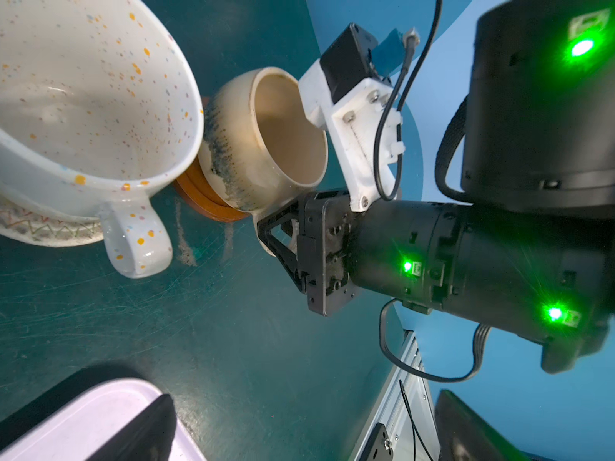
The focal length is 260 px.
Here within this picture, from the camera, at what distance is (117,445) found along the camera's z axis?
64mm

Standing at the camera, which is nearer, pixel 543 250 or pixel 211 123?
pixel 543 250

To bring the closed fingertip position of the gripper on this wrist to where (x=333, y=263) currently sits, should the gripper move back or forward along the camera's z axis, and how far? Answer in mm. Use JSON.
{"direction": "forward", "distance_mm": 58}

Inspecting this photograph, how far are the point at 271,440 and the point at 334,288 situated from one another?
20.3cm

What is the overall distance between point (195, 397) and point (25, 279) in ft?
0.451

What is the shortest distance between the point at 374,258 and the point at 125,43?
16.6cm

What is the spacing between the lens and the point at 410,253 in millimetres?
132

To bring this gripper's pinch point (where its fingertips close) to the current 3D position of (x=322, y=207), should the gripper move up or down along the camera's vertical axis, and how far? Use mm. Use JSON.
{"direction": "up", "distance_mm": 70}

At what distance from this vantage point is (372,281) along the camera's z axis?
147mm

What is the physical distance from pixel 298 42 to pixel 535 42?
370 mm

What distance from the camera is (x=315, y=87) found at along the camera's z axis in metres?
0.157

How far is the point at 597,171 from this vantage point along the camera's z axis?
7.8 centimetres

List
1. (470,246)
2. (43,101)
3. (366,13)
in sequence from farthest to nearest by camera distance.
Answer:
(366,13), (43,101), (470,246)

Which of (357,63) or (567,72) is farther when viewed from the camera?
(357,63)

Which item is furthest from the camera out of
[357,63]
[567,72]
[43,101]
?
[43,101]

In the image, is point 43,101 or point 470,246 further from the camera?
point 43,101

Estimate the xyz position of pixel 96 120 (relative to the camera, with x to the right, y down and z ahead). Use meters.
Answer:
(-0.145, -0.069, 0.182)

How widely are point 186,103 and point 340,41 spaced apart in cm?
8.7

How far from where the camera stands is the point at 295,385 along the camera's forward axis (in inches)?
11.17

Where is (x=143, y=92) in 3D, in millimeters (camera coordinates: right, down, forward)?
(-96, -74, 157)

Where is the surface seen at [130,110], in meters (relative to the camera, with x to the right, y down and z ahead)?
(-0.114, -0.071, 0.172)

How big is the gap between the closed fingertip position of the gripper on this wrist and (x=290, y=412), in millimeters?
225

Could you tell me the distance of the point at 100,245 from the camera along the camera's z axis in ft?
0.579

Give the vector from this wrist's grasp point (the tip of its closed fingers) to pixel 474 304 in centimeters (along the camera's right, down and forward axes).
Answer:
(7.7, -2.7, 2.6)

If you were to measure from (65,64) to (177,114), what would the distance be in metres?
0.068

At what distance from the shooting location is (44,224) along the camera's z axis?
15.4 cm

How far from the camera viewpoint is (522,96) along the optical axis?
8.8cm
